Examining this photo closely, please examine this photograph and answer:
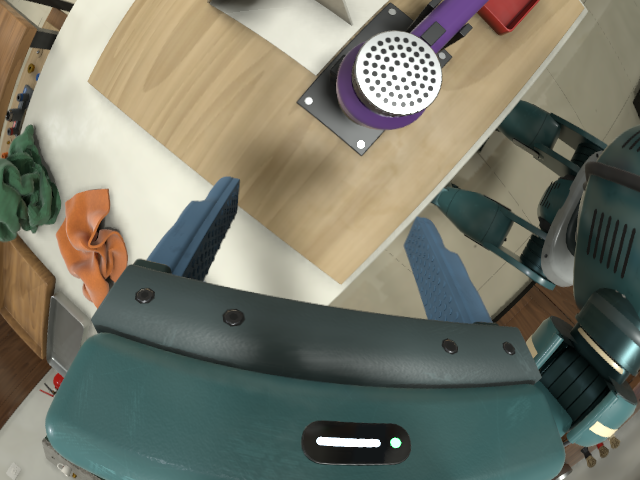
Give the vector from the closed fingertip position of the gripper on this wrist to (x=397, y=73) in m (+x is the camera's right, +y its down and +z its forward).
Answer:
(0.045, -0.091, 0.010)

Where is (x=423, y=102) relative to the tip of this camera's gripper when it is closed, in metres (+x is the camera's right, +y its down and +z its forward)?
(0.062, -0.074, 0.016)

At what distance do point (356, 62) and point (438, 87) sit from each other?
0.06 meters

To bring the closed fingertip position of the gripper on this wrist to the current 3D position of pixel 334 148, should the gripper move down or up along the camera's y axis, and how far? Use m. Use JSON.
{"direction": "up", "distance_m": 0.104}

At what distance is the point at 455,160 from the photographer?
0.37 metres

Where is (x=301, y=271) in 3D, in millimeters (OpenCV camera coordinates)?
(-28, 48, 451)

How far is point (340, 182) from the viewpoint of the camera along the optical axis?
387 millimetres

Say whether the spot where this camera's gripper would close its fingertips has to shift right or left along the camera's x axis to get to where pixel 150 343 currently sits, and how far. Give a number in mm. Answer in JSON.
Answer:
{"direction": "left", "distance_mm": 37}

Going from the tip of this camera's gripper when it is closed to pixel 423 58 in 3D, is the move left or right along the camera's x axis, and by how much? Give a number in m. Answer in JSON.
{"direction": "right", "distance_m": 0.062}

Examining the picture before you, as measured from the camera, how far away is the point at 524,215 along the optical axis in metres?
1.20

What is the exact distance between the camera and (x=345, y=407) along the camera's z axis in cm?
4.6

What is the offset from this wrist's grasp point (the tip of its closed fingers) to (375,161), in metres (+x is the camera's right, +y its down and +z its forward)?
(0.069, -0.089, 0.223)

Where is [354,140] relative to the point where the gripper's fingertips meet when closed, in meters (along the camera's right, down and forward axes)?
(0.040, -0.113, 0.209)

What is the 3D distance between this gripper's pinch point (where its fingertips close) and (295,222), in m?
0.26

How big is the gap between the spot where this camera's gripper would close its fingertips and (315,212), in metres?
0.25

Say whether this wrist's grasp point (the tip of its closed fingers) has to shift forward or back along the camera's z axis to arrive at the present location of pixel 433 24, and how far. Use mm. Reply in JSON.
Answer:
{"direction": "forward", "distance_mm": 31}

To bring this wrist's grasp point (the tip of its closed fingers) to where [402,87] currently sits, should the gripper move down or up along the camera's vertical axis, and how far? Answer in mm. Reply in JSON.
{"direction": "up", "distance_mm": 82}

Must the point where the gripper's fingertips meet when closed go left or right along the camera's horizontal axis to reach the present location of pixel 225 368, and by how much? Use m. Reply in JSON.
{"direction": "left", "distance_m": 0.021}

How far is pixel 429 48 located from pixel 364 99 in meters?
0.06

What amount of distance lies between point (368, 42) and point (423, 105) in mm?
53
